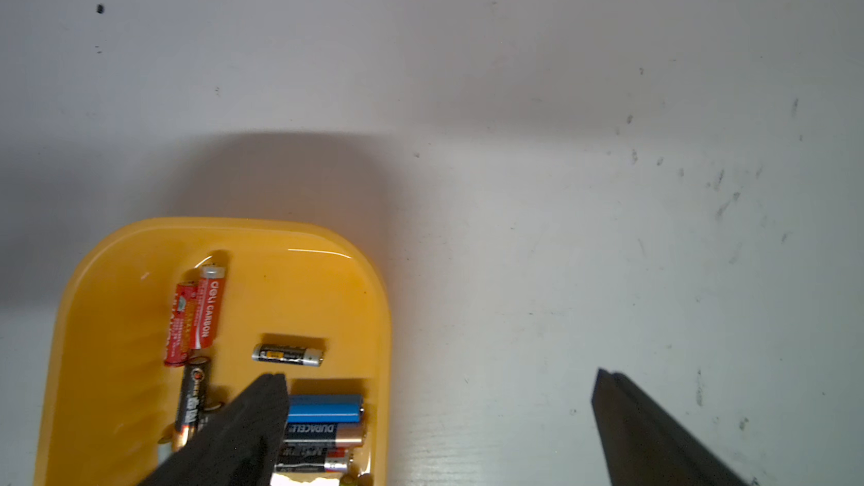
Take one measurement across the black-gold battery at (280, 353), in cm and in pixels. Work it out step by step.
True size ~ 4.5 cm
Edge pixels: (253, 351), (322, 358)
Size in pixels = sqrt((322 - 253)**2 + (358 - 351)**2) = 69 px
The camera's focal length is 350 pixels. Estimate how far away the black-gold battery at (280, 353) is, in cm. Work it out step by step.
Depth = focal length * true size / size in pixels = 350 * 4.5 / 69 = 22.8 cm
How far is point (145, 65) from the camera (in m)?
0.25
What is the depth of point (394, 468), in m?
0.22
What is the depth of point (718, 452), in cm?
22.1
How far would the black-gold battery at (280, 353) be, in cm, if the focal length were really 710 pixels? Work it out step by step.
Depth = focal length * true size / size in pixels = 710 * 4.5 / 69 = 46.3 cm
